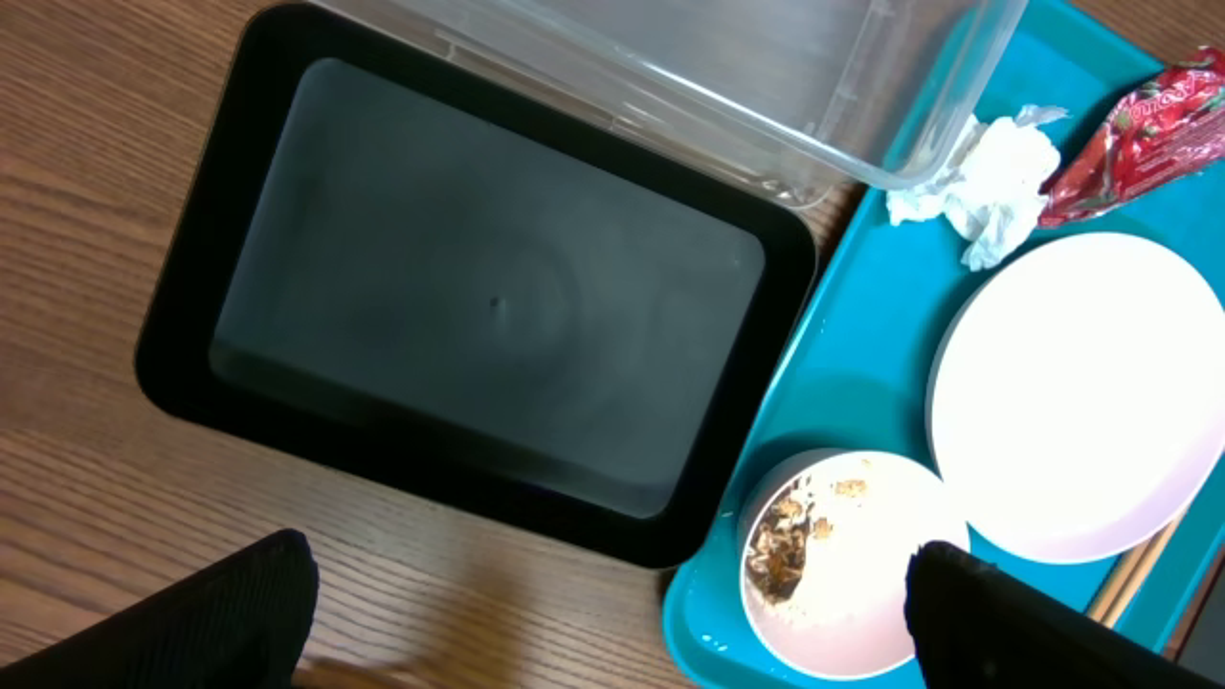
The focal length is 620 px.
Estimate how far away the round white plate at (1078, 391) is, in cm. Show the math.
True size ~ 18.7 cm
Edges: (1076, 236), (1076, 561)
Size in pixels = 561 - 236 = 325 px
Distance = focal length * true size / size in pixels = 620 * 18.7 / 325 = 35.7 cm
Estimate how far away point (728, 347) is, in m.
0.333
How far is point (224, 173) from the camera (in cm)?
27.4
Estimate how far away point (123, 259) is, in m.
0.295
